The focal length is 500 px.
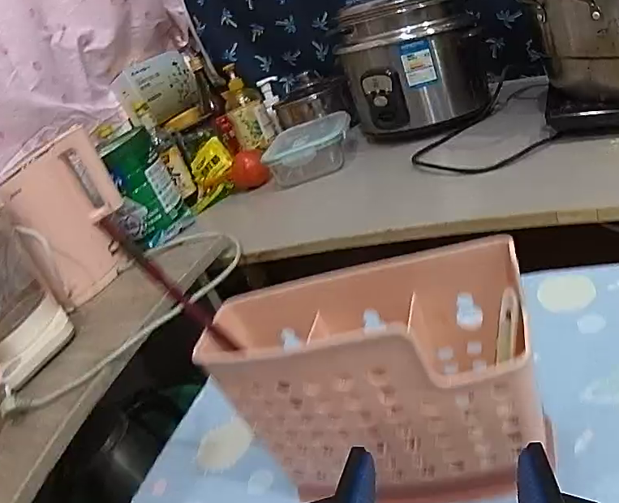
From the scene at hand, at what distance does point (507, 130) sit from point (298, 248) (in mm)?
385

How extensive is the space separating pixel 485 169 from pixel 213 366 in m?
0.482

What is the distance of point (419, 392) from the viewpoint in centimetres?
24.6

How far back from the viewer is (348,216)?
664 millimetres

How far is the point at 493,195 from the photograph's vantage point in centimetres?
56.2

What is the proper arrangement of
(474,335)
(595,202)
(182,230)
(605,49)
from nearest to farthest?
(474,335), (595,202), (605,49), (182,230)

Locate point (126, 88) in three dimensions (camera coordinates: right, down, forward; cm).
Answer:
(-45.0, -39.3, 110.4)

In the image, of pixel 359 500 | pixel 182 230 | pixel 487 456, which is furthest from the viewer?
pixel 182 230

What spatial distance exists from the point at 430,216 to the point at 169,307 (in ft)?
1.117

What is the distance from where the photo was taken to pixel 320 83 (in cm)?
107.5

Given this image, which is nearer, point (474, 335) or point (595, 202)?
point (474, 335)

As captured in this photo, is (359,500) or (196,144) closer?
(359,500)

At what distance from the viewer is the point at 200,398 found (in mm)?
526

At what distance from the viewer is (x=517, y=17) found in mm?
915

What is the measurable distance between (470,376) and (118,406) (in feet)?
1.996

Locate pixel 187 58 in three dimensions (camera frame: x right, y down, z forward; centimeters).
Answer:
(-34.9, -51.8, 126.0)

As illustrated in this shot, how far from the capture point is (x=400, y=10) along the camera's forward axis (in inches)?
29.56

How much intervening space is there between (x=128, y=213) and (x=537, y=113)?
0.727 meters

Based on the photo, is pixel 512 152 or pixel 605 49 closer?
pixel 605 49

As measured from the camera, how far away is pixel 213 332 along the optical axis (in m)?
0.313

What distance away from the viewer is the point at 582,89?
624 millimetres

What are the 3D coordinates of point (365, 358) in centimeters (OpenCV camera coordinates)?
(2.7, 5.2, 24.1)

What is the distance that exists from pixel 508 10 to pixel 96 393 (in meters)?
0.995
